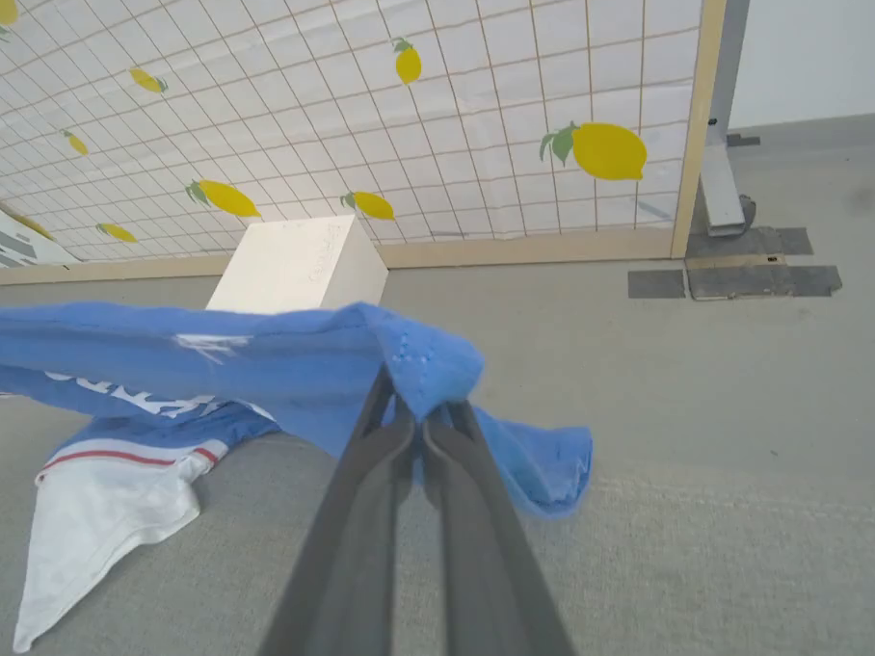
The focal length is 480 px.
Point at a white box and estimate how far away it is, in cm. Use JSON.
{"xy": [299, 266], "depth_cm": 74.4}
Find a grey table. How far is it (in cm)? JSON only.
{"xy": [699, 574], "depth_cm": 20.0}
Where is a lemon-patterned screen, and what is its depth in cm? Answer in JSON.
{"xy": [361, 91], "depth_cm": 57.6}
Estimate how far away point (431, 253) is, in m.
0.80
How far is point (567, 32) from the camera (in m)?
0.47
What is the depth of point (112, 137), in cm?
74.4
